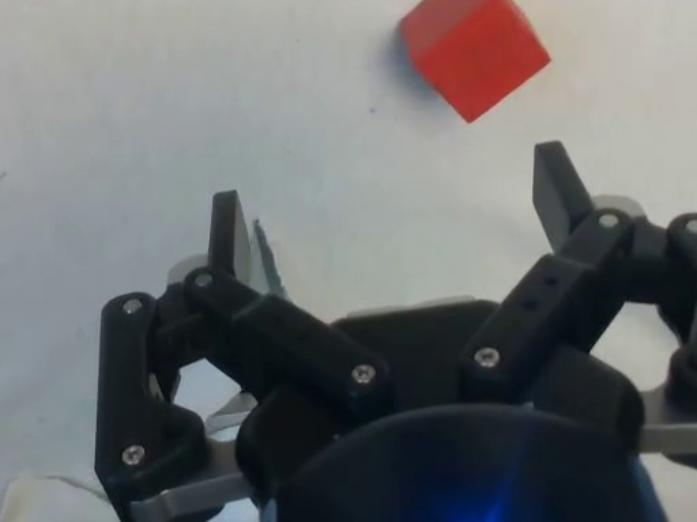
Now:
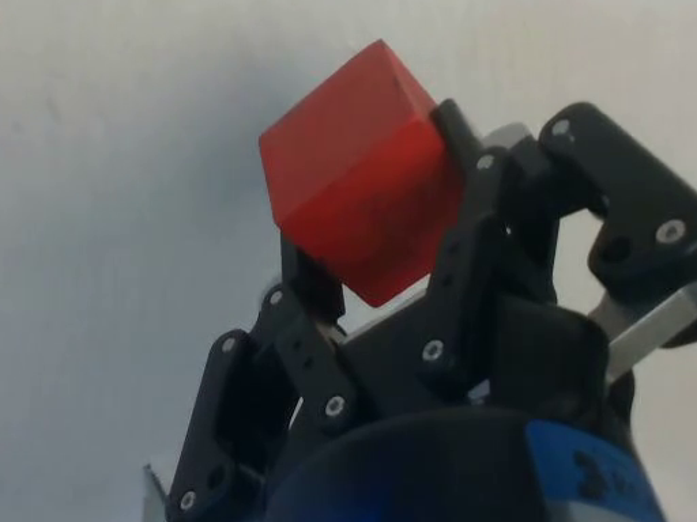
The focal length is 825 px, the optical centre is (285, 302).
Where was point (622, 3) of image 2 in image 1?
out of view
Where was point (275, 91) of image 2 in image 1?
out of view
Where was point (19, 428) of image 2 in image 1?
[150, 164]
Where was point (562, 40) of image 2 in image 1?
out of view
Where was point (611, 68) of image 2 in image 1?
out of view
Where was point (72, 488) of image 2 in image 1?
[187, 235]
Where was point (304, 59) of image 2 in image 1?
out of view
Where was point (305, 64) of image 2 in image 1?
out of view
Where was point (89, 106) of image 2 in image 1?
out of view
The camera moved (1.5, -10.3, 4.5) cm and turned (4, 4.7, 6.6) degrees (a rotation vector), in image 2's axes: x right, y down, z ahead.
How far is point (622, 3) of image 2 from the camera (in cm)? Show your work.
In image 1: out of view, so can't triangulate
Estimated depth ≈ 35.3 cm
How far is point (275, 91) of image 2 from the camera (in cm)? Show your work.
In image 1: out of view, so can't triangulate
Estimated depth ≈ 35.3 cm
